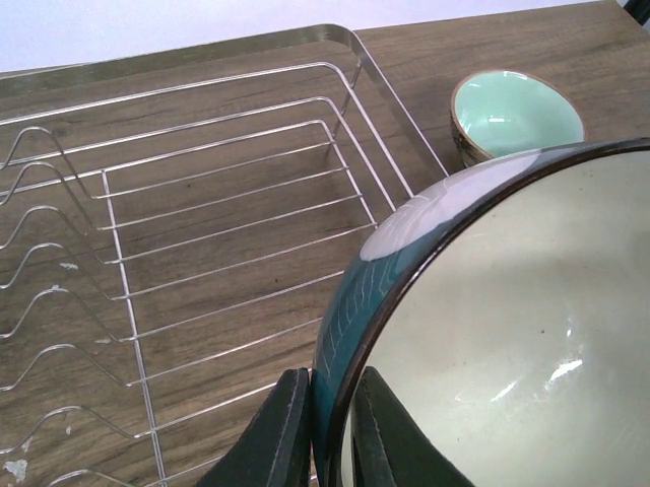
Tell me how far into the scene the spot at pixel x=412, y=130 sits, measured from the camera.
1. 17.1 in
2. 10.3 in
2. 10.3 in
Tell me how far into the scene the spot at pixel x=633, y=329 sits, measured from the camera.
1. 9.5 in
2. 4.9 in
2. 4.9 in
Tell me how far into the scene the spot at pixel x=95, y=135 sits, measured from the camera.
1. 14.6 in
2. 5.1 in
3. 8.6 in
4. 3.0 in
1. 14.6 in
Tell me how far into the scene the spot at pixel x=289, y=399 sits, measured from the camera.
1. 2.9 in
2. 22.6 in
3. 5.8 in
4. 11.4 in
1. 2.9 in
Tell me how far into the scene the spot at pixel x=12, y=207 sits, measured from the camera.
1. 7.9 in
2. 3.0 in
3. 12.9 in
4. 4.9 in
3. 12.9 in
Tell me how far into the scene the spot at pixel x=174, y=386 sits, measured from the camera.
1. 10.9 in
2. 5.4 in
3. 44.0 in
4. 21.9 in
1. 10.9 in
